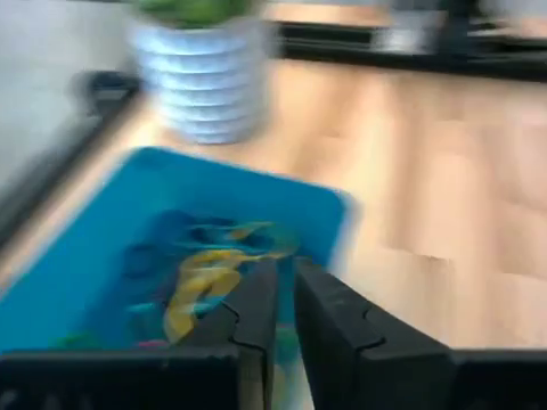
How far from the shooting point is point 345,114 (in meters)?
0.424

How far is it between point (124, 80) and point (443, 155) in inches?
14.80

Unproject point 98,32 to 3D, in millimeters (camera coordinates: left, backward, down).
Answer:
(1086, -2219, -1070)

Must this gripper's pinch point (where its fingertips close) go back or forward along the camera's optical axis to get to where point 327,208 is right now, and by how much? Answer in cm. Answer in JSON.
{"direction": "forward", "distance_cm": 14.9}

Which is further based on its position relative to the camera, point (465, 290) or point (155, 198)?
point (155, 198)

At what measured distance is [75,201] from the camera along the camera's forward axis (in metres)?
0.351

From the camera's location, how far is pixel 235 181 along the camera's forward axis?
0.280 m

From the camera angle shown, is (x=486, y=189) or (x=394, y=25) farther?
(x=394, y=25)

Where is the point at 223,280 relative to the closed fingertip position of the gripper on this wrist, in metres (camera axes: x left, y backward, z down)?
(0.038, -0.143, 0.032)

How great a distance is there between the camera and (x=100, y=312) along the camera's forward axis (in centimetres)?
27.4

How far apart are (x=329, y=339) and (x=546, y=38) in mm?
547

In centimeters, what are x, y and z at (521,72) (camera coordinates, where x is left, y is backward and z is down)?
(-28.7, -44.4, -15.4)

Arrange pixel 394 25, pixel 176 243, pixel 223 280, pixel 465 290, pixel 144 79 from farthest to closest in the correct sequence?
1. pixel 394 25
2. pixel 144 79
3. pixel 176 243
4. pixel 465 290
5. pixel 223 280

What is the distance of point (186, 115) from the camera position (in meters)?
0.373

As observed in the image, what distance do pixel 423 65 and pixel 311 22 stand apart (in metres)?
0.177

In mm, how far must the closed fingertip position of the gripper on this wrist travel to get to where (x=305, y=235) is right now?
177

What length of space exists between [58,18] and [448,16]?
2.442m

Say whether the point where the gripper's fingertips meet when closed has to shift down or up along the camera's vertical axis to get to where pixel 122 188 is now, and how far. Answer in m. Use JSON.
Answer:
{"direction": "up", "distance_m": 0.033}

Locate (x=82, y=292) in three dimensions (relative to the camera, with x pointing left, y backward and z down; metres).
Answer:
(0.144, -0.267, 0.066)

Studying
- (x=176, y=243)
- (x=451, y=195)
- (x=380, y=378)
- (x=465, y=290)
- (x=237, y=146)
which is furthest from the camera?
(x=237, y=146)

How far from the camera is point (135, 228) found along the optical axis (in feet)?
1.003

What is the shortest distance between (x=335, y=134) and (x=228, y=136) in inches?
4.51

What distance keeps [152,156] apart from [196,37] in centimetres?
10.8

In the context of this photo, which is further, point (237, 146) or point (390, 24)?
point (390, 24)

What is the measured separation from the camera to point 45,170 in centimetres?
36.8

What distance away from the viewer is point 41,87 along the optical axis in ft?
7.030

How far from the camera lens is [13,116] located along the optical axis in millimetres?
1955
